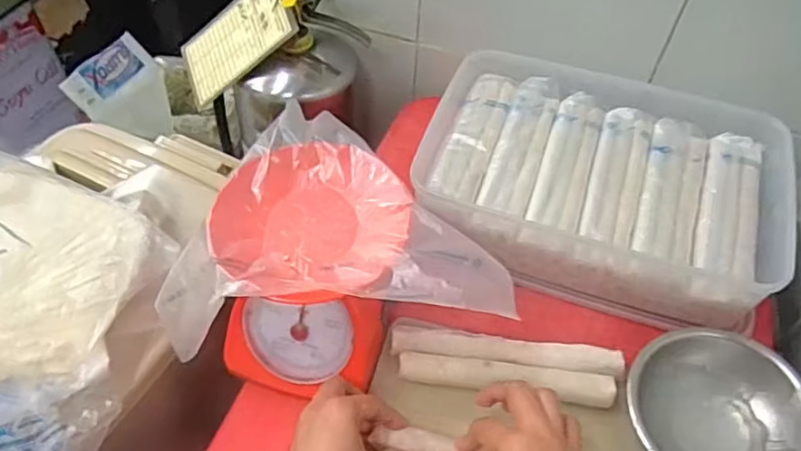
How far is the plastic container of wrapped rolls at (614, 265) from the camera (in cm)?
68.8
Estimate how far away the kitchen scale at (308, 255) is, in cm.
57.2
